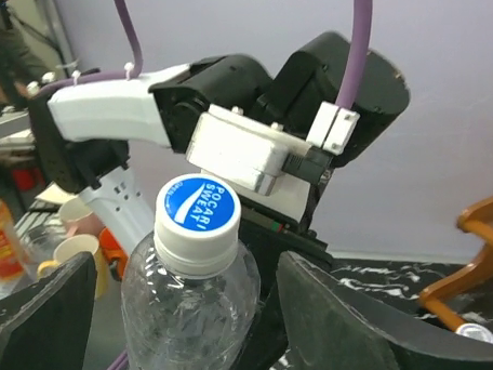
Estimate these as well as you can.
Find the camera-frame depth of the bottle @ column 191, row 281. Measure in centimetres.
About 15.3 centimetres from the camera.
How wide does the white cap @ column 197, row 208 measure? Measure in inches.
About 1.1 inches.
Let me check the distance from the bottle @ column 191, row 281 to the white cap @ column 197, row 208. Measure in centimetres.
I get 2.9 centimetres.
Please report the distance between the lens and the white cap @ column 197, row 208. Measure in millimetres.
143 millimetres.
